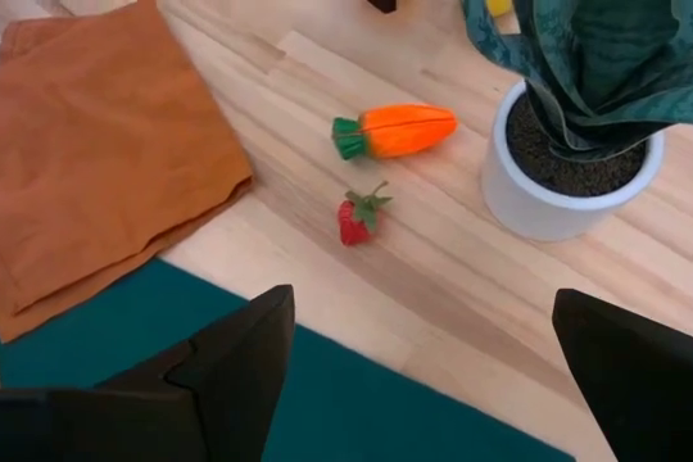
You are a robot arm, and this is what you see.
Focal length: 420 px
- If the image is given a quarter turn counterclockwise, would the small red strawberry located at column 359, row 207 end up above or below the potted plant located at column 638, row 66?
= below
- When packing items in order from the camera's right side to its left side, would the gripper be packed after the potted plant located at column 638, row 66?
= yes
